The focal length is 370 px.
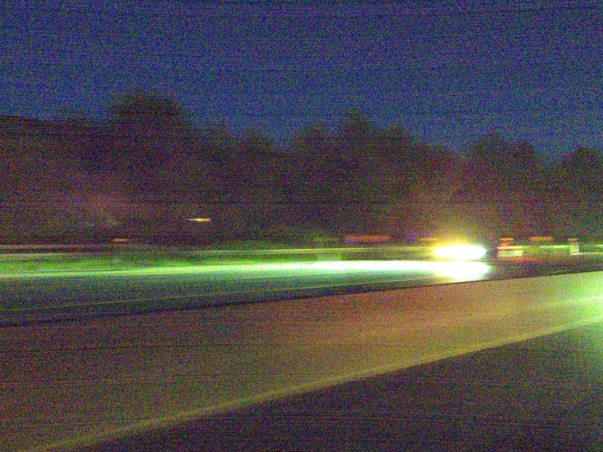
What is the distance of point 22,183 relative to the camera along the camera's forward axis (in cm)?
2104

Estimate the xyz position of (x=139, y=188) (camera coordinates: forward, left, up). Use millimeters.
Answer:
(25472, 11245, 2539)

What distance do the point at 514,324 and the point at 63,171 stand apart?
24981 mm

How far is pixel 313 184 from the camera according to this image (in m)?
34.6

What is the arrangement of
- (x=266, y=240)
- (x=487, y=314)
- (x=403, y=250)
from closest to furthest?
1. (x=487, y=314)
2. (x=266, y=240)
3. (x=403, y=250)

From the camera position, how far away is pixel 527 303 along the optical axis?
5.74 meters

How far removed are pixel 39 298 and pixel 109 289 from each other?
175 centimetres

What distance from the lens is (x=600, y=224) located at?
190 feet

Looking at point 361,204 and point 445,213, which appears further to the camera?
point 445,213

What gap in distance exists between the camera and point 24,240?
1994 cm

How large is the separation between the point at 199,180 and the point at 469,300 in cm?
2466

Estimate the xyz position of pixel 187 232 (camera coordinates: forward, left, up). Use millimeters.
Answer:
(25277, 7822, -407)

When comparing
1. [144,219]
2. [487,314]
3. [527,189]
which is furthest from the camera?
[527,189]

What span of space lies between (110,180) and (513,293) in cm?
2501

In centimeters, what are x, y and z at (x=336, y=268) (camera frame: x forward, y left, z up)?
(1690, -158, -185)

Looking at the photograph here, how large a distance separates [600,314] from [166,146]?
25.9 meters

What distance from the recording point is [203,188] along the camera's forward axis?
27.1m

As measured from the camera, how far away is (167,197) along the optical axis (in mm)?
24863

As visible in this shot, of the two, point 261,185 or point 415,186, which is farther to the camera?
point 415,186

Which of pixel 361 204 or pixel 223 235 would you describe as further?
pixel 361 204

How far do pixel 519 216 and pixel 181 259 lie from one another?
42.0m

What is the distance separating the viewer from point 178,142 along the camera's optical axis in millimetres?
28020

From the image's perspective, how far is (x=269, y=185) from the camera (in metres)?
32.7
